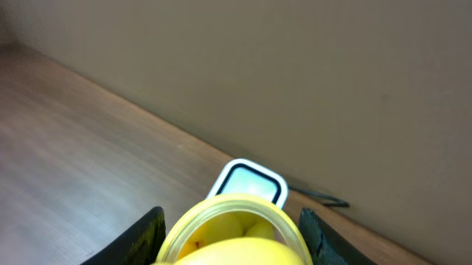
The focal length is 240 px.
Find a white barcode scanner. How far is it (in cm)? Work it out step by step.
Position in the image: (245, 177)
Edge pixels: (217, 177), (287, 186)
Apparent span = sqrt((287 - 217)^2 + (186 - 177)^2) = 71 px
Actual span ≈ 9.0 cm
Depth = focal length * actual span / apparent span = 240 * 9.0 / 71 = 30.4 cm
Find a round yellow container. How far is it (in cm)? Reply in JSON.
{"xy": [225, 203], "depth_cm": 7.8}
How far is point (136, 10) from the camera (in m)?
0.374
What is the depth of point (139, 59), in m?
0.444
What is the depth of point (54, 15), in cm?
50.7
